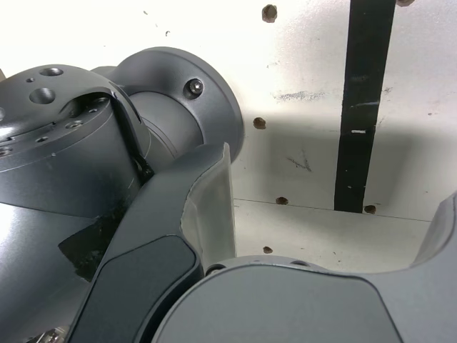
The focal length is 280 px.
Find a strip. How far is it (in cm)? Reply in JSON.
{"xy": [370, 16], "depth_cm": 13.6}
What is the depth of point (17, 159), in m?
0.079
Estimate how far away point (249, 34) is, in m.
0.158
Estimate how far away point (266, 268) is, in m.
0.060
